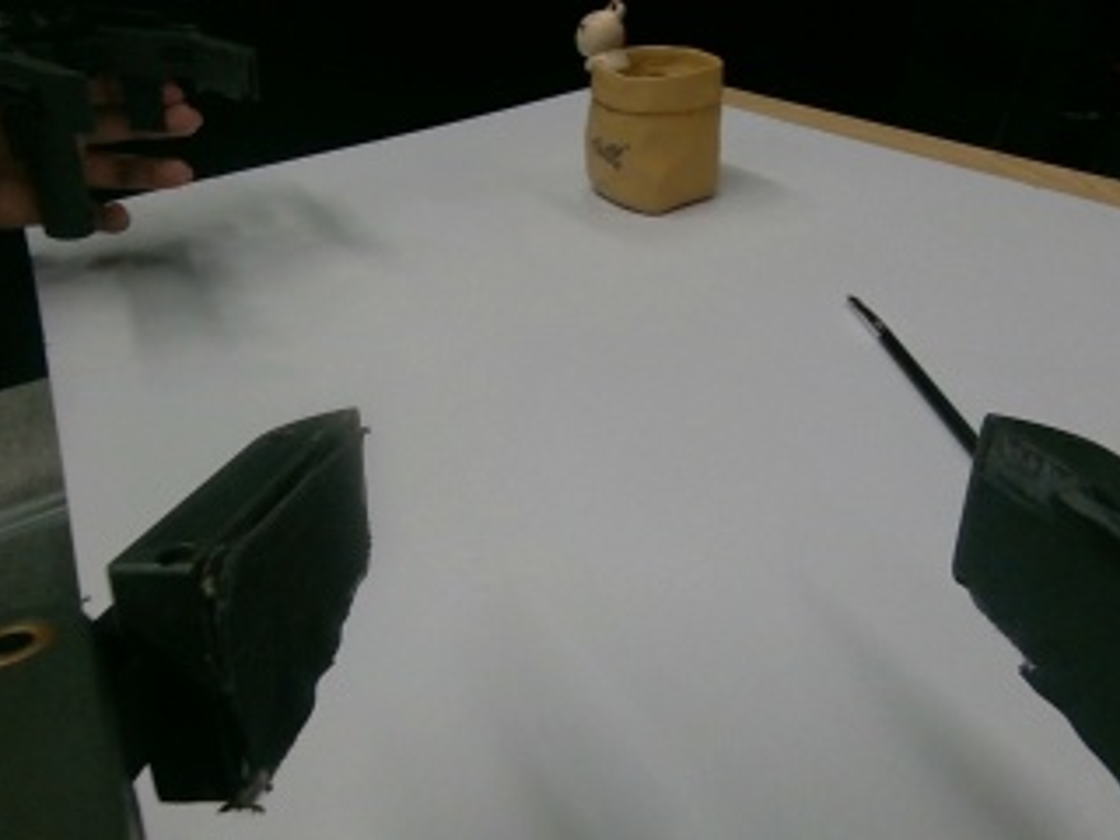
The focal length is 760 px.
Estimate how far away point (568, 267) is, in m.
0.394
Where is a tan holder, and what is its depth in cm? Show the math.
Position in the image: (652, 134)
Edges: (650, 212), (656, 47)
Size in pixels = √((656 − 650)² + (212 − 47)²) = 165 px
Real size ≈ 9.6 cm
Depth = focal length × real size / size in pixels = 760 × 9.6 / 165 = 44.2 cm
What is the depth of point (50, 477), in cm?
129.9
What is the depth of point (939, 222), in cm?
40.7
